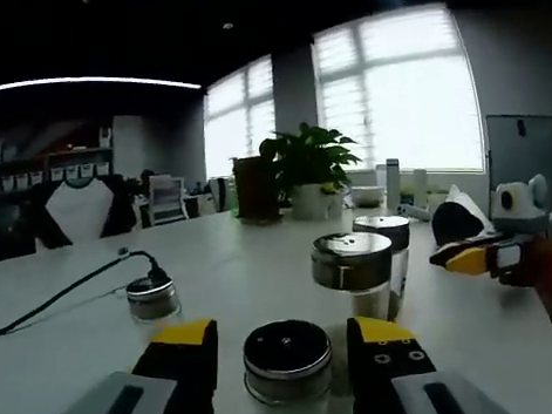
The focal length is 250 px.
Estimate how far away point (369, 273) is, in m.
0.14
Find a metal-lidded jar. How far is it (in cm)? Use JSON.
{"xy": [285, 352], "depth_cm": 10.1}
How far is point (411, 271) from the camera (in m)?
0.38
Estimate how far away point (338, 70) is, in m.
2.45
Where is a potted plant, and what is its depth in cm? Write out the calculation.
Pixel: (308, 158)
Endpoints: (277, 186), (350, 151)
Size in the image = √((350 - 277)² + (186 - 151)²) = 81 px
Physical size ≈ 31.2 cm
Depth = focal length × physical size / size in the image = 250 × 31.2 / 81 = 96.3 cm
